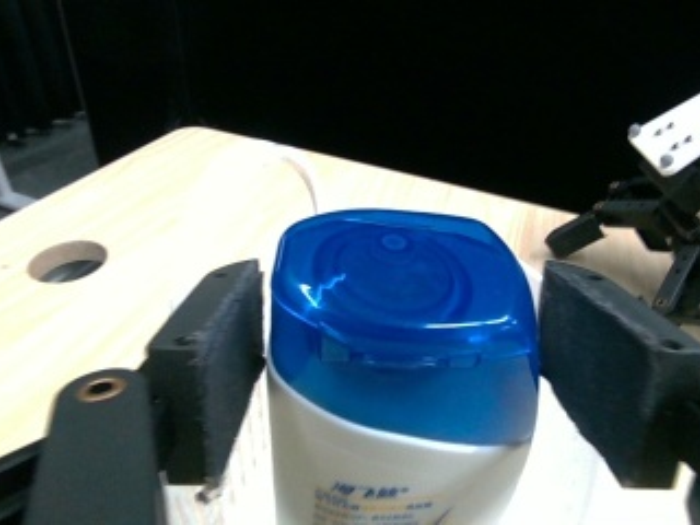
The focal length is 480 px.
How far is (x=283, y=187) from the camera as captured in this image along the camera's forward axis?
43.3 centimetres

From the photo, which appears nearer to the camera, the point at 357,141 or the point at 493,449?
the point at 493,449

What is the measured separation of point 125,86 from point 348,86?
0.769m

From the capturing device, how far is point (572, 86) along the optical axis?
719 mm

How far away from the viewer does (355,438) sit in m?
0.074

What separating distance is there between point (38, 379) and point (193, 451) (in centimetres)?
23.2

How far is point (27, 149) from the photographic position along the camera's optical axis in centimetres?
183.3

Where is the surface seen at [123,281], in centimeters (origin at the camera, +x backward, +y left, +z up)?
(-31.9, 15.1, -1.2)

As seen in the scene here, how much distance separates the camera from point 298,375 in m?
0.076

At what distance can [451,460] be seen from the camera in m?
0.076

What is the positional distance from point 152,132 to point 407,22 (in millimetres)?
946

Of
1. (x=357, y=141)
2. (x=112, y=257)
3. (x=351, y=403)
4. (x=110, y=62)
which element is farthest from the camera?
(x=110, y=62)

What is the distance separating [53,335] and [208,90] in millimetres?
1124

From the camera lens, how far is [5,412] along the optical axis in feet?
0.775

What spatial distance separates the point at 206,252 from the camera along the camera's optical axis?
0.349 metres

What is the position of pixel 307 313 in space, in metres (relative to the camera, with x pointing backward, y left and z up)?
(-0.074, 0.007, -0.008)

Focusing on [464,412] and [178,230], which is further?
[178,230]
